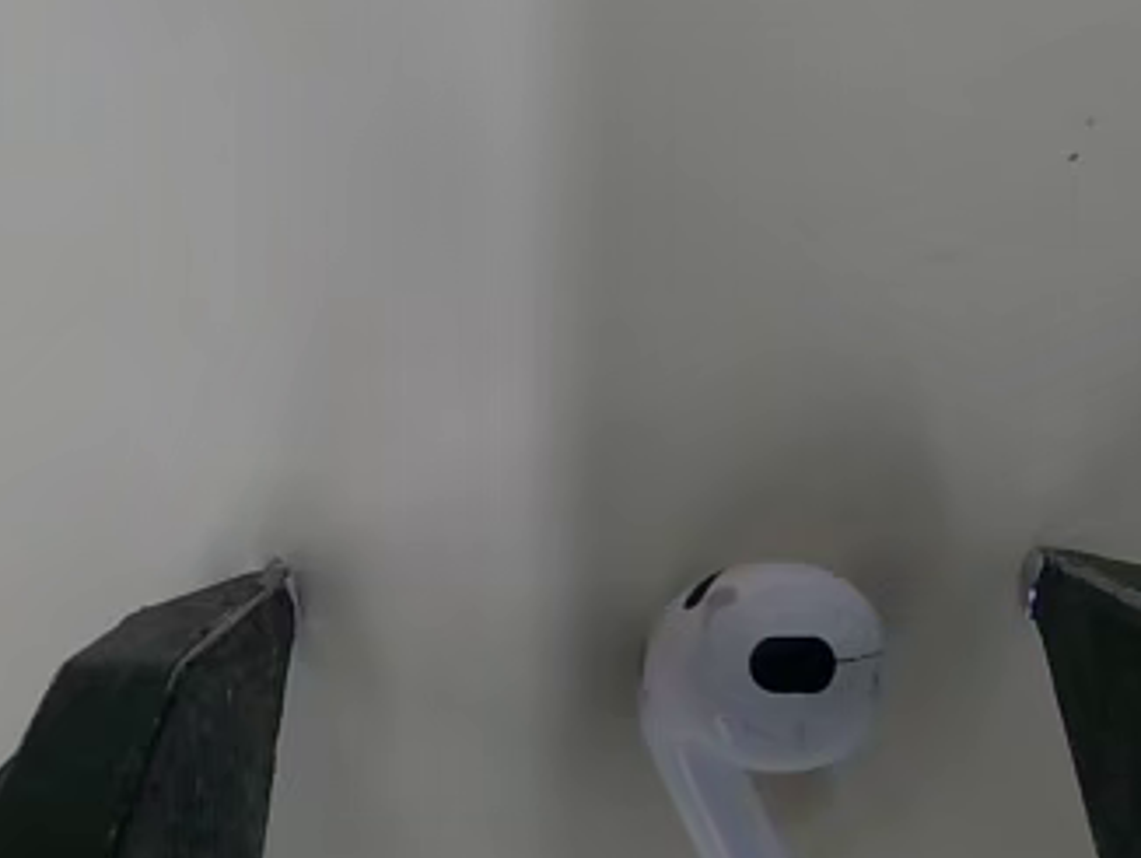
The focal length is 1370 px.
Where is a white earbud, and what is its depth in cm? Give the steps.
Position in the image: (757, 684)
Edges: (686, 826), (819, 572)
Size in the image = √((819 - 686)² + (826 - 572)²) = 287 px
Actual size ≈ 2.2 cm
Distance from the camera = focal length × actual size / size in the image = 1370 × 2.2 / 287 = 10.5 cm
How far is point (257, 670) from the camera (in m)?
0.094
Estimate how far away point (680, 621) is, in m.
0.101
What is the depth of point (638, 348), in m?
0.097
